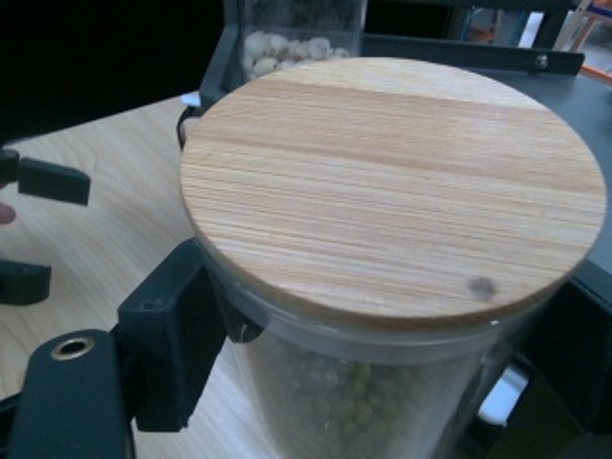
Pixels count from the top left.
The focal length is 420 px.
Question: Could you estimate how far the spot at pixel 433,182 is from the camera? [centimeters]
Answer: Estimated at 6.6 cm.

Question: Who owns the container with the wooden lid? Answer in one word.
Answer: Unknown

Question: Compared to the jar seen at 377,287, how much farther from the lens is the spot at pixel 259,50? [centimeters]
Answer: It's 13.7 cm farther away.

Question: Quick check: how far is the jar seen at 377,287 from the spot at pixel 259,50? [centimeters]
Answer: I get 16.6 cm.

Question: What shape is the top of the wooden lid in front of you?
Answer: The top of the wooden lid is round.

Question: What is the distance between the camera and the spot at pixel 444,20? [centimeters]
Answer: Close to 112.6 cm.

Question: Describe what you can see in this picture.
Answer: A clear container with a wooden lid and small round greenish contents sits between dark gripper fingers above a light wood-grain surface, with another clear container of pale round pieces behind it.

